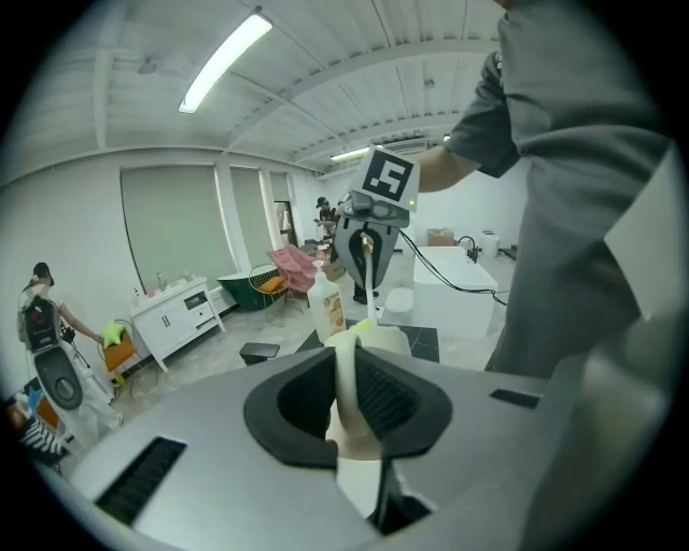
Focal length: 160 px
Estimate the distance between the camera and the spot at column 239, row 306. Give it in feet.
8.4 ft

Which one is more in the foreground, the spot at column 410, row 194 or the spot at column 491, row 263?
the spot at column 410, row 194

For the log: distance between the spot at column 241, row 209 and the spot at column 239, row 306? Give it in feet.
6.0 ft

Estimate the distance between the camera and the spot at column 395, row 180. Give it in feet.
0.6 ft

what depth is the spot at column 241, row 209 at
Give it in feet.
8.8 ft

